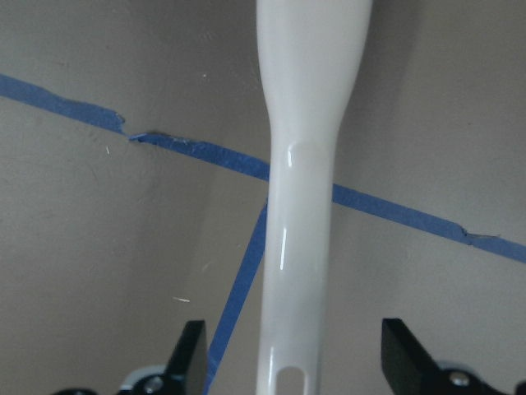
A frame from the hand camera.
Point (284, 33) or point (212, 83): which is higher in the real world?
Point (284, 33)

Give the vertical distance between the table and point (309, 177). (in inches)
2.6 inches

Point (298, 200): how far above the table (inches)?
2.7 inches

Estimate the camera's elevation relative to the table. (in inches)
7.4 inches

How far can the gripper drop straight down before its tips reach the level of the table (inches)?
2.3 inches

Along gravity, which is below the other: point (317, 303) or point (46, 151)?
Point (46, 151)

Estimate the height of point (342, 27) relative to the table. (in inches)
2.3 inches

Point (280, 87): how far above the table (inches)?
2.2 inches

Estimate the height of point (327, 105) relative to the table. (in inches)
2.4 inches

